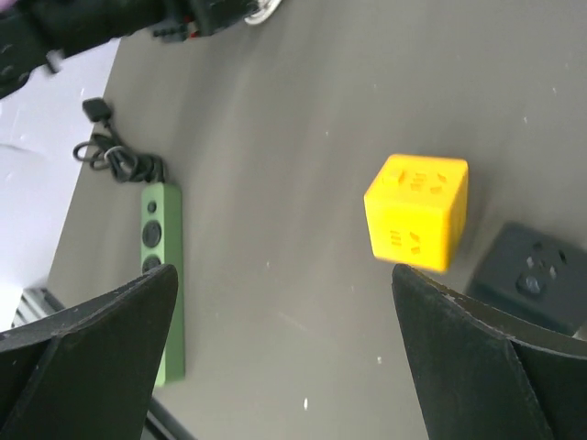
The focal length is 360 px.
- Would at least one of these be false in the camera view: 'the yellow cube socket at 416,196 is right of the gripper', 'the gripper is left of the yellow cube socket at 416,196'?
(1) no
(2) yes
- 1
- Sweeping the gripper from the image's right edge toward its left edge, which object does it meet first, the yellow cube socket at 416,196 or the black cube socket at 530,275?
(1) the black cube socket
(2) the yellow cube socket
- 1
